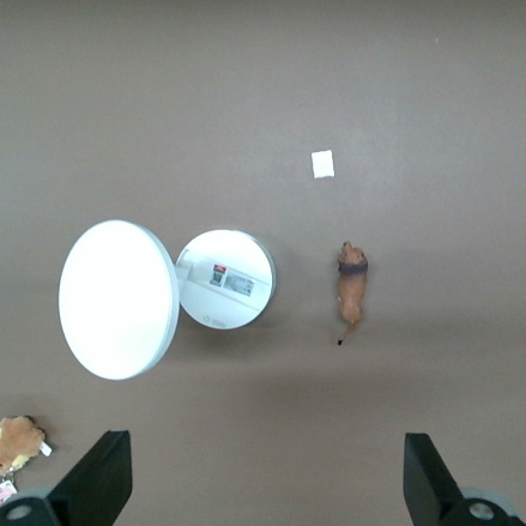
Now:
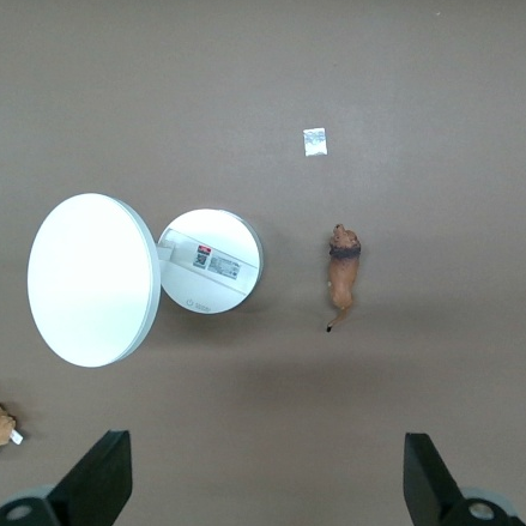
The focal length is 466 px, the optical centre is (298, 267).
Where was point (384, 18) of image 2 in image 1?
[385, 47]
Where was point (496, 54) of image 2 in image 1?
[493, 76]
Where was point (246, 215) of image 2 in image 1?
[258, 234]
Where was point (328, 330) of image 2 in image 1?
[339, 343]
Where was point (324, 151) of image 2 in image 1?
[331, 173]
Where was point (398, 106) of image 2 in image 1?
[401, 128]
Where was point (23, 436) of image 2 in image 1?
[52, 448]
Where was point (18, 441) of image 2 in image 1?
[47, 453]
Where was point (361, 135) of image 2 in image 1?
[366, 157]
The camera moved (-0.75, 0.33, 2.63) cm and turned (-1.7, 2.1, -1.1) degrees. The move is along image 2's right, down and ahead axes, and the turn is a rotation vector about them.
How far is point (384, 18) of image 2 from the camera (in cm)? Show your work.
Same point in image 1: (385, 47)
Lens distortion: small
With the camera's turn undone = (385, 47) rotated by (1.7, -2.1, 1.1) degrees = (373, 33)
Disparity in y = 33 - 18 = 15 px
Pixels from centre = 33 - 267 = -234 px
Depth = (focal length * move down - pixels from centre * move ahead) / disparity = (466 * 0.33 - (-234) * 2.63) / 15 = (153.78 - (-615.42)) / 15 = 769.2 / 15 = 51.3 cm
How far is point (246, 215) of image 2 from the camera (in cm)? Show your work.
Same point in image 1: (258, 234)
Lens distortion: small
With the camera's turn undone = (258, 234) rotated by (1.7, -2.1, 1.1) degrees = (241, 219)
Disparity in x = 241 - 246 = -5 px, too small to triangulate
Depth: about 53.8 cm
